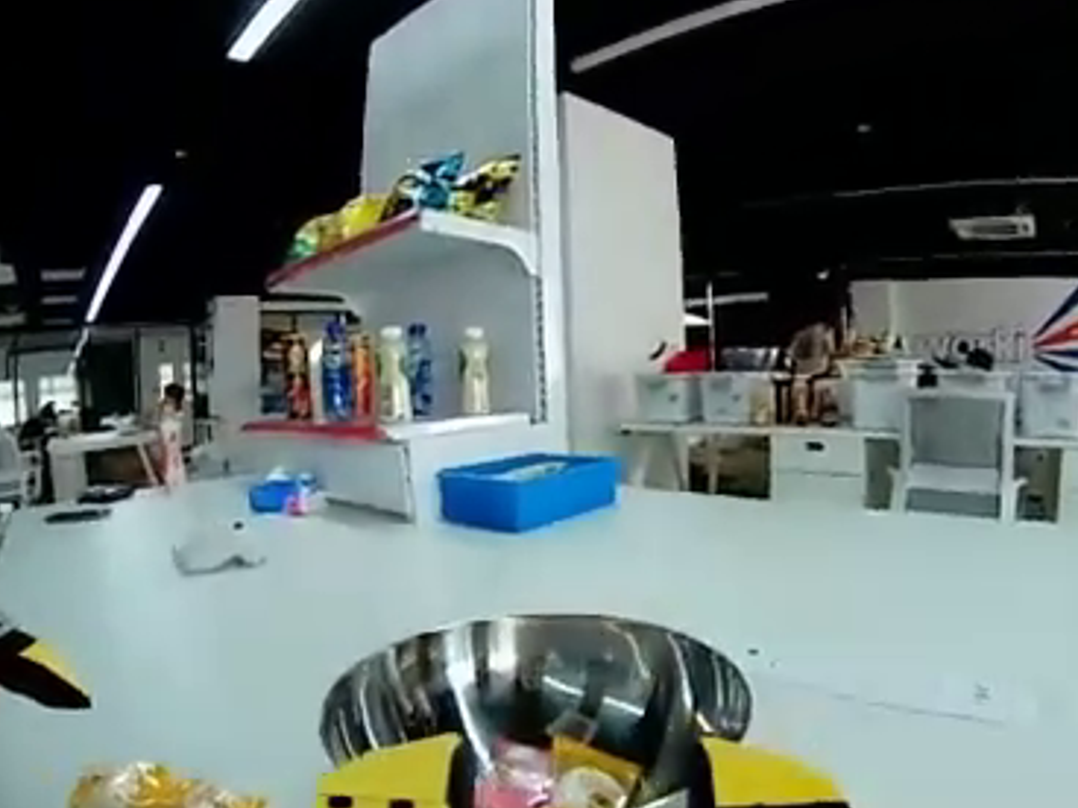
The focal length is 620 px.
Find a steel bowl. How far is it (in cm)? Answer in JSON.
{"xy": [625, 686], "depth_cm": 32.3}
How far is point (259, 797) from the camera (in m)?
0.28
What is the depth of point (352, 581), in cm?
72.5
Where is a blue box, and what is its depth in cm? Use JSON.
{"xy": [481, 502], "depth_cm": 97.8}
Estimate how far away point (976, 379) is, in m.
1.86
